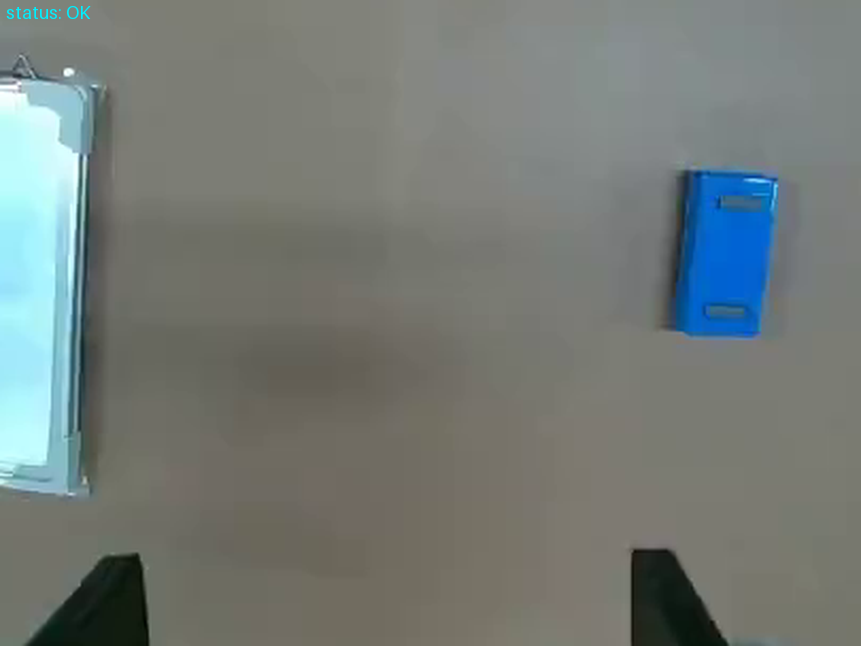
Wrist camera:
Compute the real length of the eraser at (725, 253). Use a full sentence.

The physical length of the eraser at (725, 253) comes to roughly 0.109 meters.

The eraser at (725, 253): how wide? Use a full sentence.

Edge to edge, the eraser at (725, 253) spans 0.058 meters.

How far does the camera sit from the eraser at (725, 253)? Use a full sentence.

The camera sees the eraser at (725, 253) at a depth of 0.536 meters.

